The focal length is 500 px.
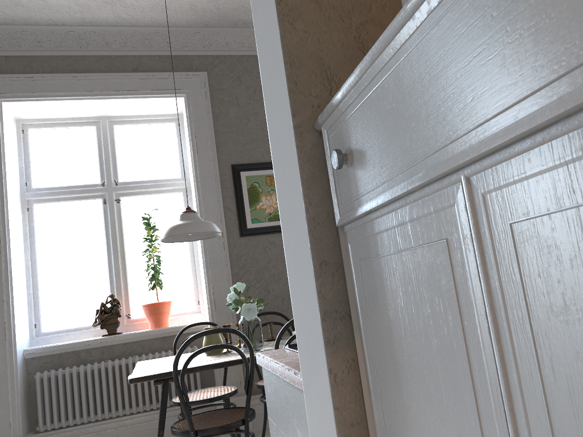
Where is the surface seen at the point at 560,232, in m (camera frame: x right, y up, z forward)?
(0.17, -0.01, 0.34)

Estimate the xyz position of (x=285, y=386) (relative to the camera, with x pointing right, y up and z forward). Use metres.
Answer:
(-0.07, -0.43, 1.29)

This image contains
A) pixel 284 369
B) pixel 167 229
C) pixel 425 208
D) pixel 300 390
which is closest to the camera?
pixel 425 208

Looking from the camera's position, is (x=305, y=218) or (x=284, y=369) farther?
(x=284, y=369)

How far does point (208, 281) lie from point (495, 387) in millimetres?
3707

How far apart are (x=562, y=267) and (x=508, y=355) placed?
10 centimetres

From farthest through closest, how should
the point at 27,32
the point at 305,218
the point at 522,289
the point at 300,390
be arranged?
1. the point at 27,32
2. the point at 300,390
3. the point at 305,218
4. the point at 522,289

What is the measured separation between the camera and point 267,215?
13.9ft

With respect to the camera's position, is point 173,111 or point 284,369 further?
point 173,111

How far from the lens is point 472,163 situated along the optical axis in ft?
1.41

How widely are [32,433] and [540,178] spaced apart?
424 centimetres

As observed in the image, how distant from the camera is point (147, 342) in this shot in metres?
4.01

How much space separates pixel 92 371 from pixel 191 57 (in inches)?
105

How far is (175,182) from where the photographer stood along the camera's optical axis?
444cm

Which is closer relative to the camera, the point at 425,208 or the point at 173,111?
the point at 425,208

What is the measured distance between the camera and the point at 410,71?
50cm

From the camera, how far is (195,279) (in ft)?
14.3

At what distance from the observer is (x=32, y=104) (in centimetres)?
395

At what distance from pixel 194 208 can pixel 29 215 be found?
4.29ft

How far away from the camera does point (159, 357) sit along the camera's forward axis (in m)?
3.95

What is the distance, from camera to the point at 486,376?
0.44m

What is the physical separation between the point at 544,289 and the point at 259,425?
3915mm

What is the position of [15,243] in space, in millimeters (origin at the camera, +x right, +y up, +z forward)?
(-2241, -186, 3789)
